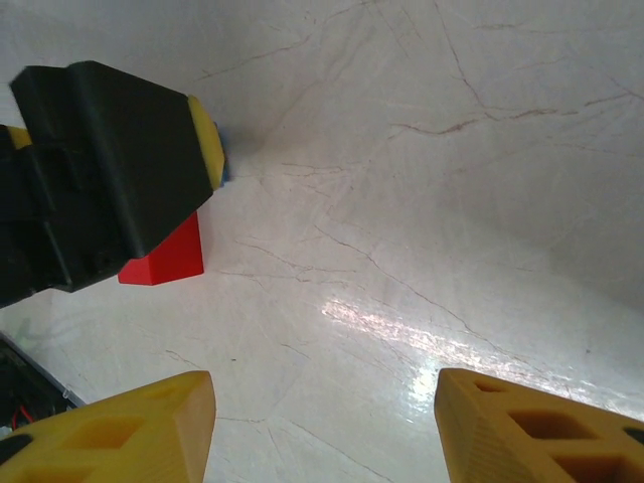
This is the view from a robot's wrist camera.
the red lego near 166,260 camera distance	8 in.
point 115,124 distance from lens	5 in.
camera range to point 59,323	13 in.
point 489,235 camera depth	5 in.
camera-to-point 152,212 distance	5 in.
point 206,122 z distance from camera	6 in.
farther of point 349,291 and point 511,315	Point 349,291.
